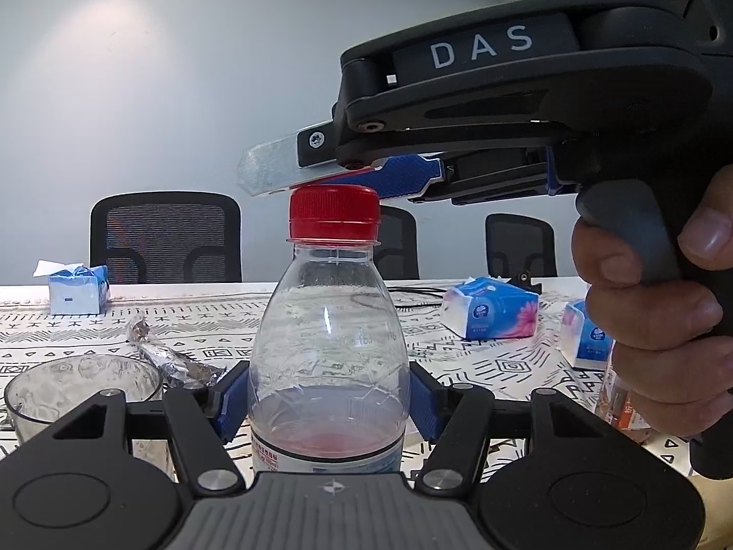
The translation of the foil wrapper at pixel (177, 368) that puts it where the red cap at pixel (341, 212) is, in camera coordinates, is 15.6 centimetres to the right, 10.9 centimetres up and 23.3 centimetres back.
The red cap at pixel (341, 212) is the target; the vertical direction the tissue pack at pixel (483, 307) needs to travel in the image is up.
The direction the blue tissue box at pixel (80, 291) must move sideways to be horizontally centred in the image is right.
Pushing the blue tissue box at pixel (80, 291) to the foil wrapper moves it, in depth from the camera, closer
